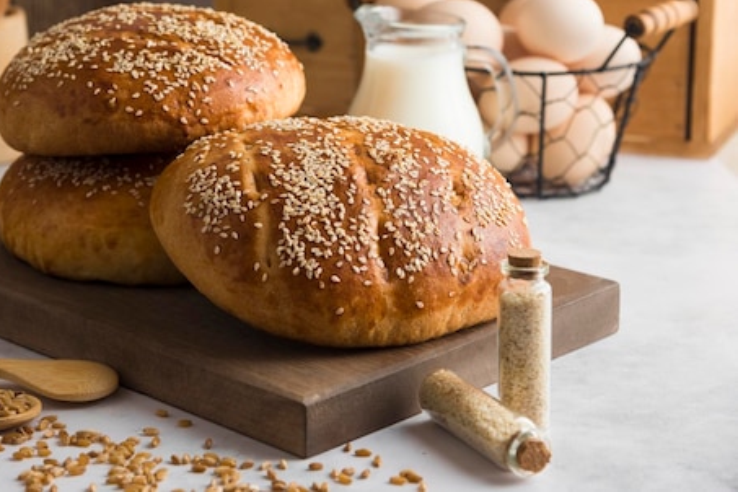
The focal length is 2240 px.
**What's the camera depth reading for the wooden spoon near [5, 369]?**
~113 cm

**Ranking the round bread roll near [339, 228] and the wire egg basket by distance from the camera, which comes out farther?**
The wire egg basket

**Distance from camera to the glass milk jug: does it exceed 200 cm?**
No

